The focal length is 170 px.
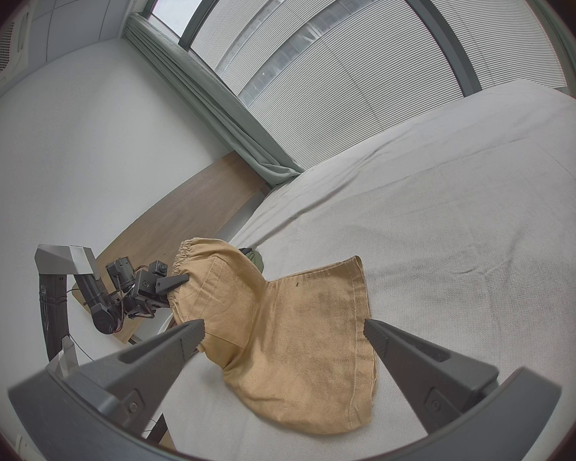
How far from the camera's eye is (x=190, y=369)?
0.331 meters

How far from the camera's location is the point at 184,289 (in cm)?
24.3

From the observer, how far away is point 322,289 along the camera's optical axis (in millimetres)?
293

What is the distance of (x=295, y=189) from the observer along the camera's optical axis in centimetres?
100.4

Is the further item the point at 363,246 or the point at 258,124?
the point at 258,124

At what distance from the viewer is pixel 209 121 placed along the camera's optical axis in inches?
44.48

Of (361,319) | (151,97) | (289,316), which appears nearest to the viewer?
(361,319)

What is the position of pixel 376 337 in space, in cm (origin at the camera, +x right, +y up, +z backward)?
(4.9, -5.8, -7.9)

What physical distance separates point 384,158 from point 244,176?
3.471 feet

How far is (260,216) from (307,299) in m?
0.780

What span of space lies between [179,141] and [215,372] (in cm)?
137.5

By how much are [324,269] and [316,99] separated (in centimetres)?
111.7

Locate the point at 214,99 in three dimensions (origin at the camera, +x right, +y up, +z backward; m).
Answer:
(-0.538, 0.975, -1.032)

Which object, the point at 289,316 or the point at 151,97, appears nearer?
the point at 289,316

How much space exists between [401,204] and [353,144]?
89.9 cm

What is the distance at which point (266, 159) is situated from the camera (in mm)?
1243

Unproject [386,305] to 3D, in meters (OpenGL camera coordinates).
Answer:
(0.133, -0.100, -0.202)

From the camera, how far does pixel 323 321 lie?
0.817 feet

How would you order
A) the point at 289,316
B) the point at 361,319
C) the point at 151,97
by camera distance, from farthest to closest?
the point at 151,97, the point at 289,316, the point at 361,319

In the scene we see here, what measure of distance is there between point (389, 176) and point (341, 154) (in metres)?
0.631

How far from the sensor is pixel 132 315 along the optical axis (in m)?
0.257

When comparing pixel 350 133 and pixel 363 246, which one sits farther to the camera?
pixel 350 133

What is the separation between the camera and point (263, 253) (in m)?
0.596
